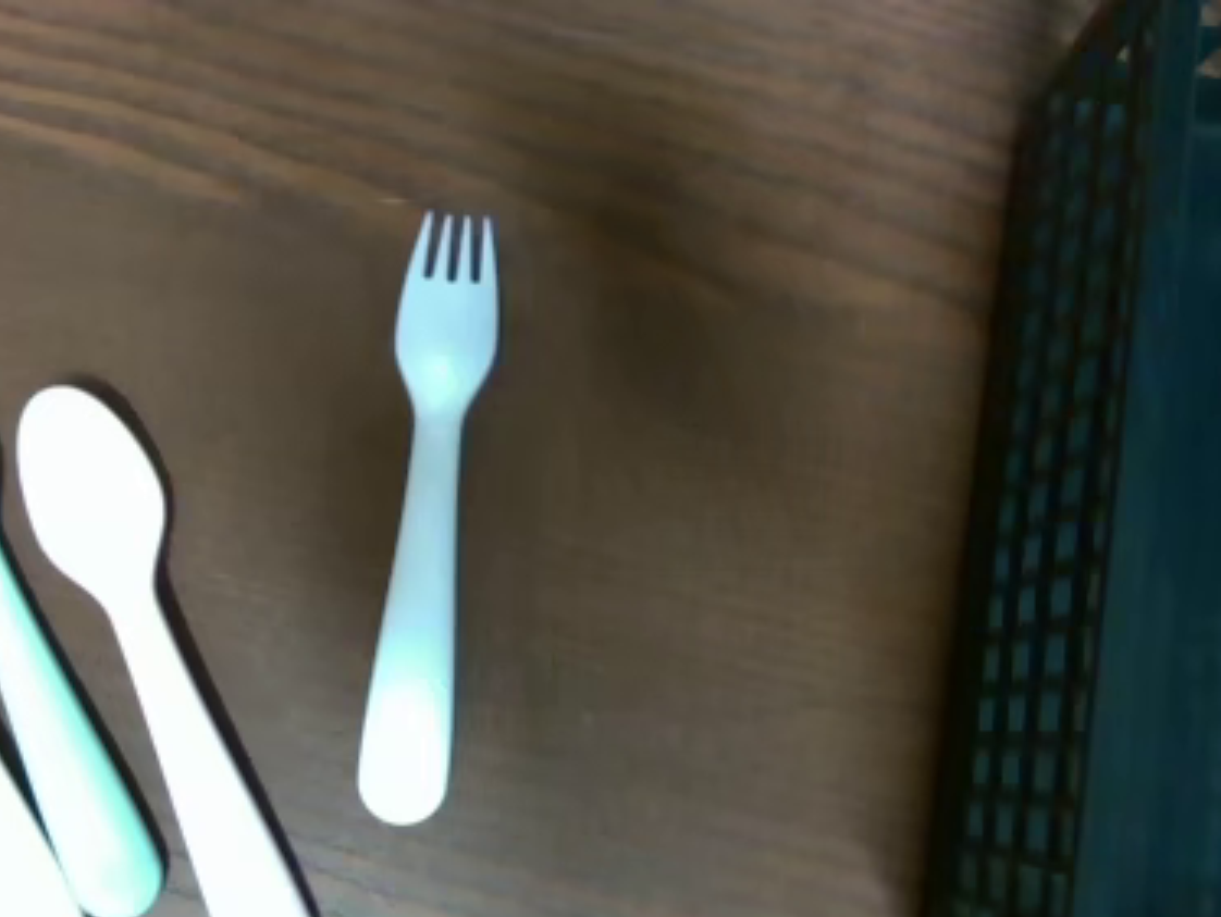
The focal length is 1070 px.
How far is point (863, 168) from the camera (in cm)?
29.1
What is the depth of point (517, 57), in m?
0.294
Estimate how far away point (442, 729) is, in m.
0.265
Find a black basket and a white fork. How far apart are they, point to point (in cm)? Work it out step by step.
Black basket: at (1219, 768), depth ≈ 26.8 cm
White fork: at (452, 282), depth ≈ 27.7 cm
Gap in the image plane ≈ 23.3 cm
Depth gap = 27.7 − 26.8 = 0.9 cm
Distance = √(gap in the image plane² + depth gap²) = √(23.3² + 0.9²) = 23.3 cm
